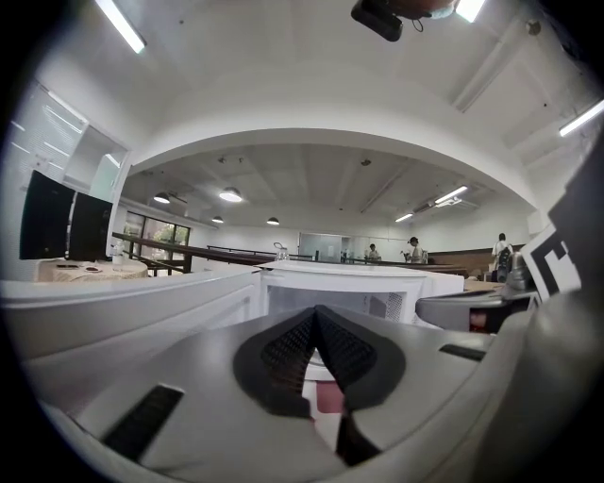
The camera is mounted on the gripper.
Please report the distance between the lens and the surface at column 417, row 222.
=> 4.299 meters
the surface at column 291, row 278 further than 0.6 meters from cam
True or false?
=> False
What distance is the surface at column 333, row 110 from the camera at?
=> 1.106 meters
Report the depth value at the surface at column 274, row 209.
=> 4.586 meters
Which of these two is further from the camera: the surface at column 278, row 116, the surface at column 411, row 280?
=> The surface at column 278, row 116
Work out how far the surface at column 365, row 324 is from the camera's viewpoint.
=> 0.072 meters
